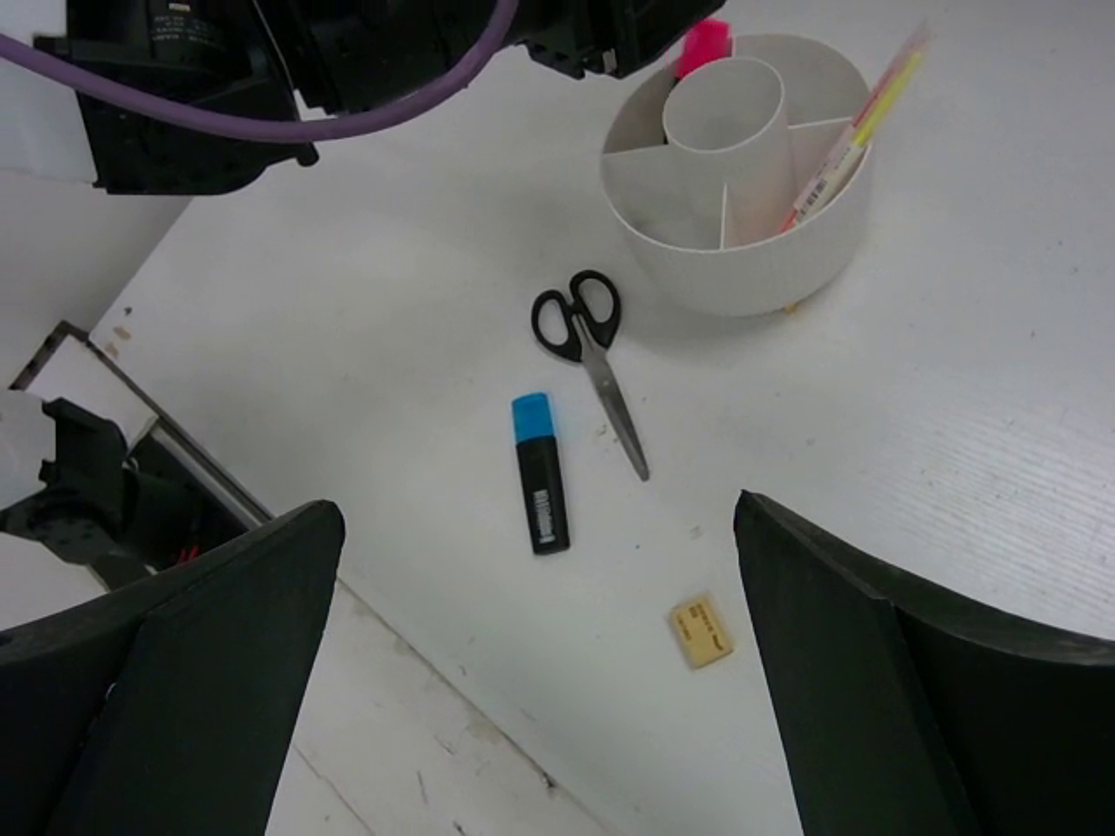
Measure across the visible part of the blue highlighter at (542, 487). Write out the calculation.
True span ~ 10.4 cm
Opposite edges: (529, 396), (552, 553)
Span in pixels = sqrt((552 - 529)**2 + (553 - 396)**2) = 159 px
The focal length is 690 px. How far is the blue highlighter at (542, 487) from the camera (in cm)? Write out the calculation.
Distance from the camera = focal length * true span / span in pixels = 690 * 10.4 / 159 = 45.1 cm
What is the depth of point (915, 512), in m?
0.360
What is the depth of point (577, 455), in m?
0.443
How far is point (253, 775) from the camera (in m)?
0.107
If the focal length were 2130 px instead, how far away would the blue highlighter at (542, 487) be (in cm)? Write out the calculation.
Distance from the camera = focal length * true span / span in pixels = 2130 * 10.4 / 159 = 139.3 cm
